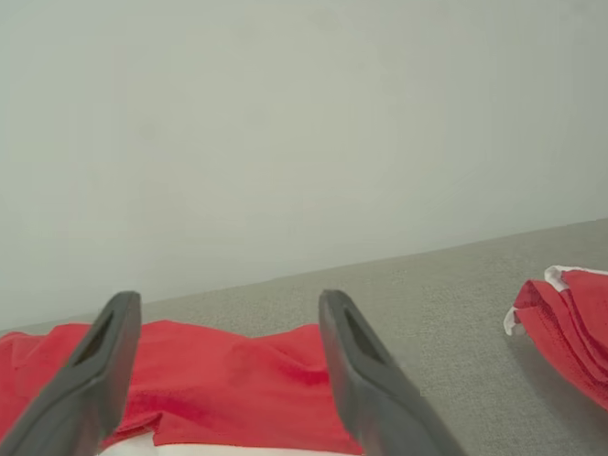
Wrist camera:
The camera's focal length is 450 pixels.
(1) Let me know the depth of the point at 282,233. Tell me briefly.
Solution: Measured from the camera, the point at 282,233 is 25.7 in away.
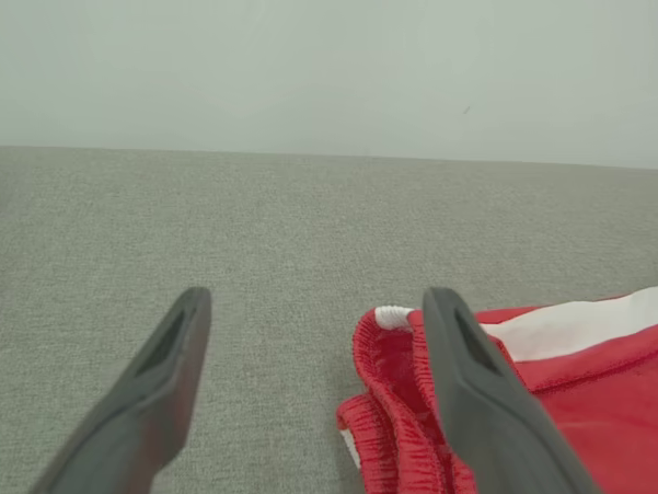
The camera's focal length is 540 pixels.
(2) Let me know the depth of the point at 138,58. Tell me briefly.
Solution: Measured from the camera, the point at 138,58 is 21.8 in away.
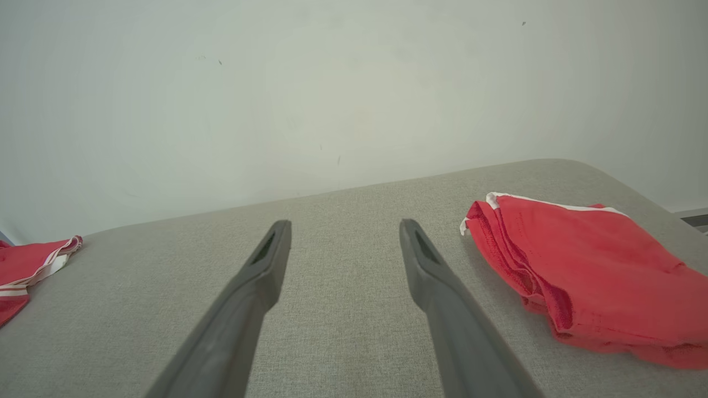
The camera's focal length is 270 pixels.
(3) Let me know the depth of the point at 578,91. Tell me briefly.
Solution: Measured from the camera, the point at 578,91 is 20.3 in away.
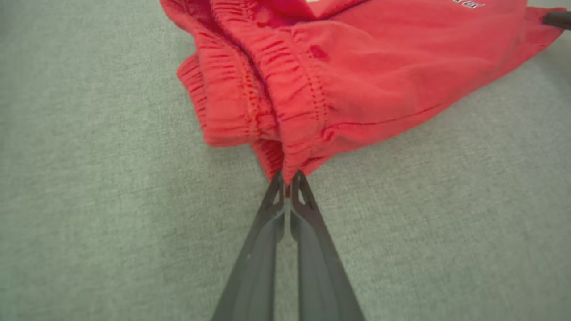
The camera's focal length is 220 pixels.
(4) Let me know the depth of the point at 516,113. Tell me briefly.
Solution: Measured from the camera, the point at 516,113 is 5.8 in away.
